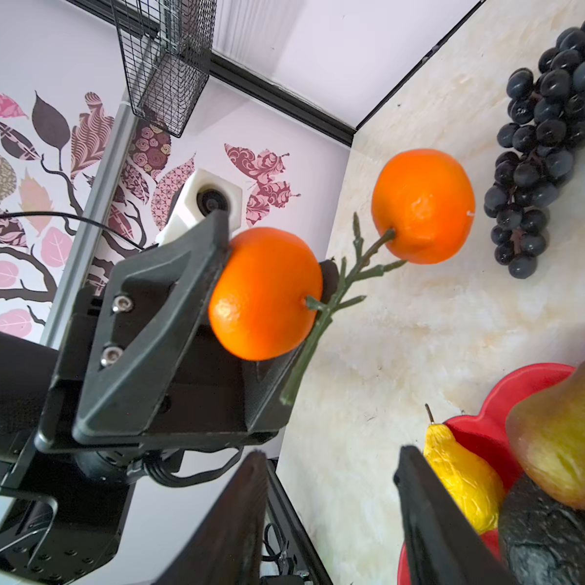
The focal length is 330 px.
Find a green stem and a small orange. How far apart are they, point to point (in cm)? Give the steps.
Green stem: at (329, 307), depth: about 11.4 cm
Small orange: at (423, 191), depth: about 12.1 cm
Gap in the image plane: about 5.3 cm
Depth gap = 12.1 - 11.4 = 0.7 cm
Distance = sqrt(gap in the image plane^2 + depth gap^2) = sqrt(5.3^2 + 0.7^2) = 5.3 cm
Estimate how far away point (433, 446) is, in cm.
22.9
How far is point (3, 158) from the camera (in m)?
0.544
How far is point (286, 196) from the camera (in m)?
0.760
